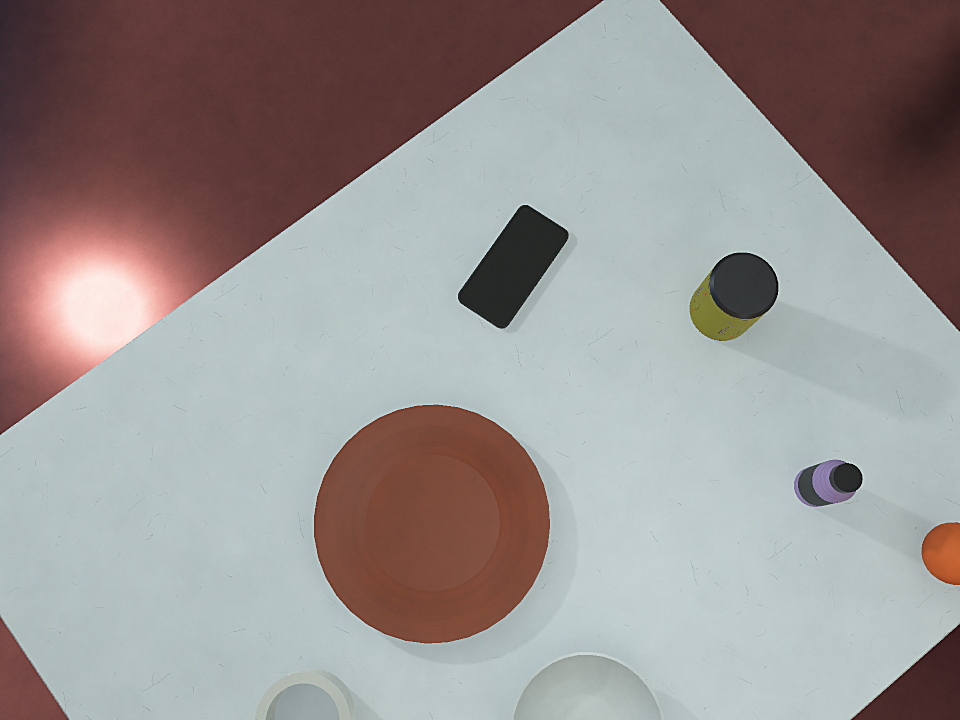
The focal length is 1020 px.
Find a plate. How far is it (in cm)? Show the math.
Pixel: (431, 524)
Edge pixels: (432, 405), (432, 642)
Size in the image = 642 − 405 = 237 px
Physical size ≈ 25.7 cm
Distance = focal length × physical size / size in the image = 1020 × 25.7 / 237 = 110.6 cm
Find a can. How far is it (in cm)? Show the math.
Pixel: (733, 296)
Edge pixels: (710, 273), (756, 320)
Size in the image = √((756 − 710)² + (320 − 273)²) = 66 px
Physical size ≈ 6.9 cm
Distance = focal length × physical size / size in the image = 1020 × 6.9 / 66 = 106.6 cm
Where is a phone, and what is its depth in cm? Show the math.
Pixel: (513, 266)
Edge pixels: (479, 315), (547, 217)
Size in the image = √((547 − 479)² + (315 − 217)²) = 119 px
Physical size ≈ 14.3 cm
Distance = focal length × physical size / size in the image = 1020 × 14.3 / 119 = 122.6 cm
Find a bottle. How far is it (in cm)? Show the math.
Pixel: (827, 483)
Edge pixels: (821, 463), (835, 502)
Size in the image = √((835 − 821)² + (502 − 463)²) = 41 px
Physical size ≈ 4.3 cm
Distance = focal length × physical size / size in the image = 1020 × 4.3 / 41 = 107.0 cm
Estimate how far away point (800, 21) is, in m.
2.217
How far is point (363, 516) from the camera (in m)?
1.133
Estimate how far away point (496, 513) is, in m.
1.135
